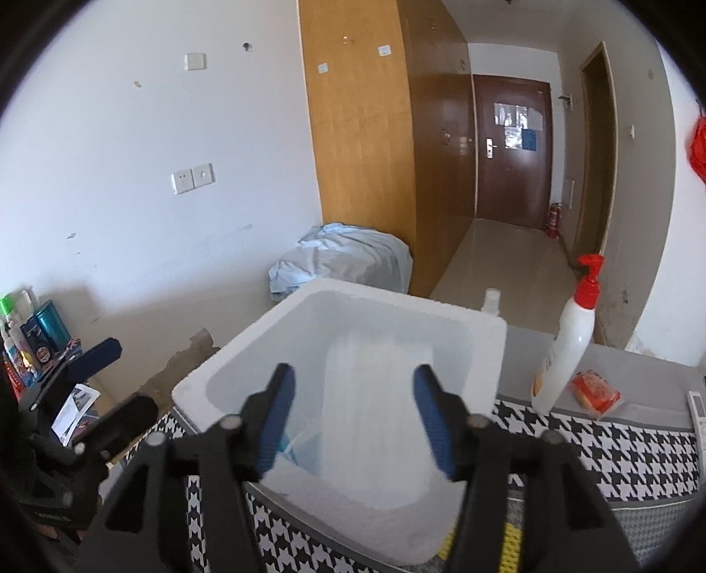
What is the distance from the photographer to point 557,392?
0.767 ft

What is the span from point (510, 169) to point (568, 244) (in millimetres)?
1265

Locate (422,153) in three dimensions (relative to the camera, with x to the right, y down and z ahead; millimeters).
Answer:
(356, -750, 1209)

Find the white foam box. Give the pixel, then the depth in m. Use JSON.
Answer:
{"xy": [486, 329], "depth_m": 0.174}

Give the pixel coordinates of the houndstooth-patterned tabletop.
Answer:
[640,445]

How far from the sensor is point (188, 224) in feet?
2.892

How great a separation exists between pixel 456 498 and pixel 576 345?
0.217 m

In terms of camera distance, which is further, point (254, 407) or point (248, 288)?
point (248, 288)

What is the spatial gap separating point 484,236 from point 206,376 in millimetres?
3093

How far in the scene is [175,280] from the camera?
0.890 meters

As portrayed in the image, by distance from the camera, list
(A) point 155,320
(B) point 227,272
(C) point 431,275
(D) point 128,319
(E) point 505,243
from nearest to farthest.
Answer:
(D) point 128,319
(A) point 155,320
(B) point 227,272
(C) point 431,275
(E) point 505,243

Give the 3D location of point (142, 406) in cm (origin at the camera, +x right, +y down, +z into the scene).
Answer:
(-9.6, 4.9, 8.8)

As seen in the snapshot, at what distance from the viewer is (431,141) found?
4.204 ft

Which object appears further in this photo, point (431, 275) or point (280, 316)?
point (431, 275)

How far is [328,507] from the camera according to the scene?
0.284 feet

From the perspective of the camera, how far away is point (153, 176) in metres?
0.692

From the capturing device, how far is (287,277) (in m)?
1.215

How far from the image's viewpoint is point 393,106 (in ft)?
3.318

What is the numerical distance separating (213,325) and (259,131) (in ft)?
3.005
